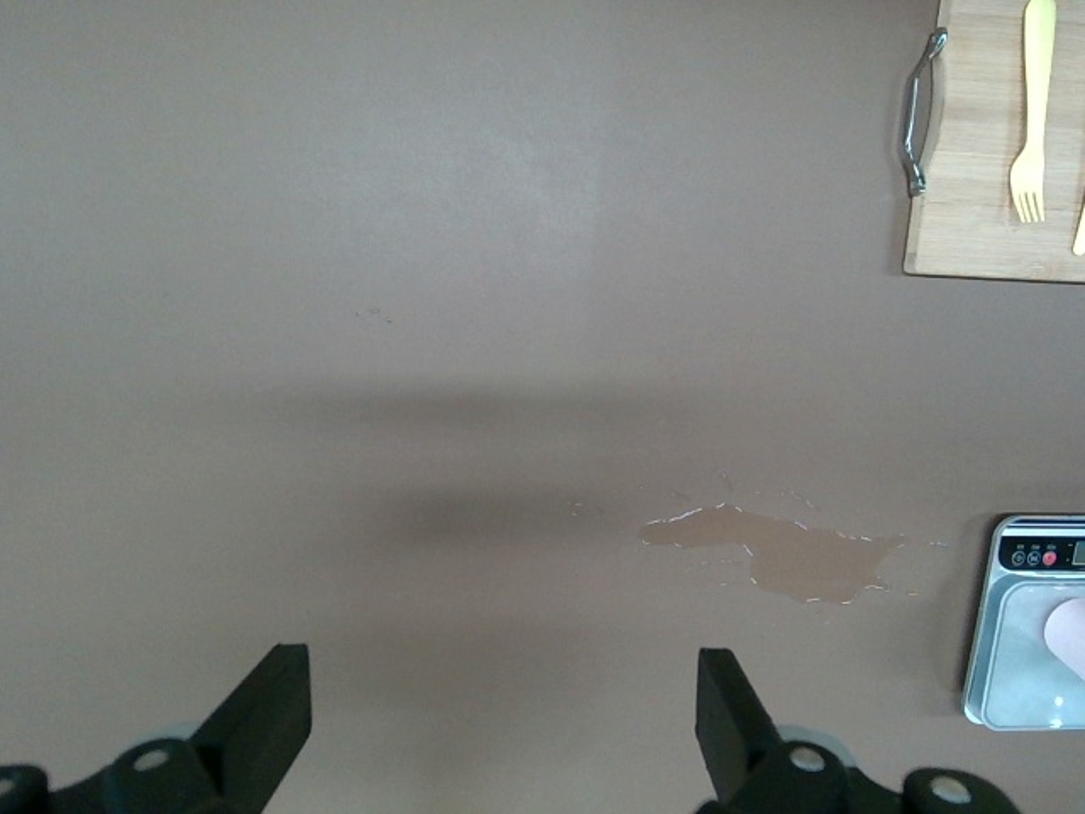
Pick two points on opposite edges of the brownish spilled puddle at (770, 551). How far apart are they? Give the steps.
True span: about 6.4 cm
Edge pixels: (764, 589), (776, 519)
Apparent span = sqrt((776 - 764)^2 + (589 - 519)^2) = 71 px
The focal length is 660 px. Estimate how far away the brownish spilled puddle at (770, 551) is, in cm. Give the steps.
Distance from the camera = focal length * true span / apparent span = 660 * 6.4 / 71 = 59.5 cm
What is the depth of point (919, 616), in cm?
59.4
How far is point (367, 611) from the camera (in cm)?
54.7
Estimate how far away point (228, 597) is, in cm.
53.4
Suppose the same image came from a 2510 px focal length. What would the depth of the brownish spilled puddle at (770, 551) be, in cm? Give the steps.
Distance from the camera = focal length * true span / apparent span = 2510 * 6.4 / 71 = 226.3 cm
